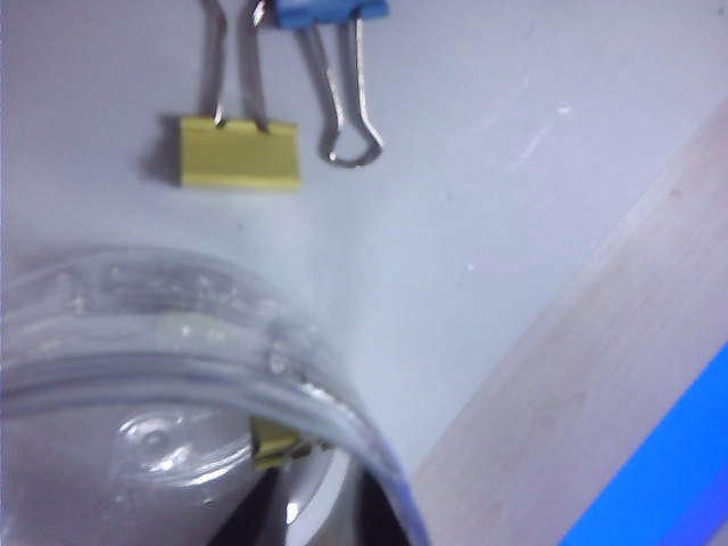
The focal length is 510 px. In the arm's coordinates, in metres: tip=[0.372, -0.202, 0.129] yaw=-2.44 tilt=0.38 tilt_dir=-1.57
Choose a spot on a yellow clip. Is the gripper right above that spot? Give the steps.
Yellow clip: at (275, 439)
Going straight down, the gripper lands at: (296, 381)
Offset right in the image ≈ -0.006 m
Offset up in the image ≈ -0.015 m
Image right, in the arm's axes = (cos(yaw), sin(yaw)) = (cos(-2.44), sin(-2.44)) = (-0.764, -0.645)
Image up, in the arm's axes = (-sin(yaw), cos(yaw)) = (0.645, -0.764)
Move = offset right · image right + offset up · image up = -0.006 · (-0.764, -0.645) + (-0.015) · (0.645, -0.764) = (-0.005, 0.015) m
New position = tip + move = (0.372, -0.202) + (-0.005, 0.015) = (0.367, -0.187) m
Length of the move = √((-0.005)² + 0.015²) = 0.016 m
Lined up (within 0.02 m)? 0.016 < 0.02, so yes
